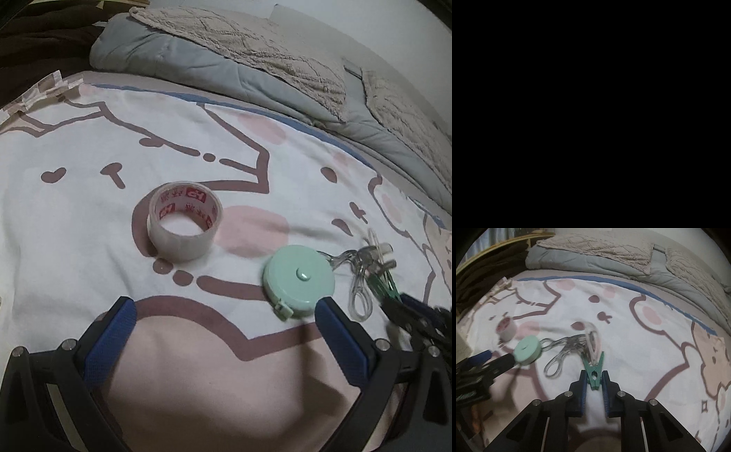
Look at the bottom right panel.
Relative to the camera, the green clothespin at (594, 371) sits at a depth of 0.123 m.
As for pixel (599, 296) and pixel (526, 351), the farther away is pixel (599, 296).
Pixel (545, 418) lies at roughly 0.063 m from the camera.
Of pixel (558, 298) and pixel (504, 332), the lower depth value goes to pixel (504, 332).
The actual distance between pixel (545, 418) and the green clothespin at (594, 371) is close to 0.077 m.
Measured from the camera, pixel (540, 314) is 0.190 m away.
